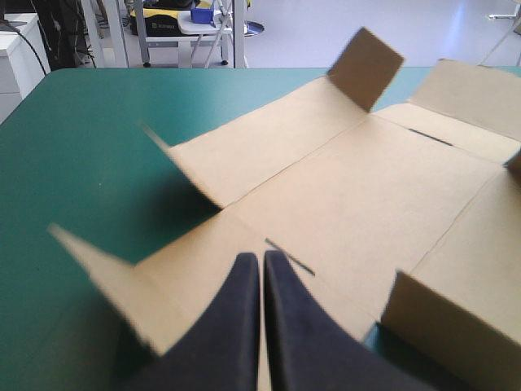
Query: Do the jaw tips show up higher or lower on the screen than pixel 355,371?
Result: higher
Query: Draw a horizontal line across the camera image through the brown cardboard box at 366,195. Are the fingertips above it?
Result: no
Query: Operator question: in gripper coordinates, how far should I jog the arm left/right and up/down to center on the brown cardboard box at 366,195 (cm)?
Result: right by 12.2 cm, then down by 10.7 cm
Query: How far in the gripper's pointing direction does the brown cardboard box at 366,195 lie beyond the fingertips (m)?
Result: 0.306 m
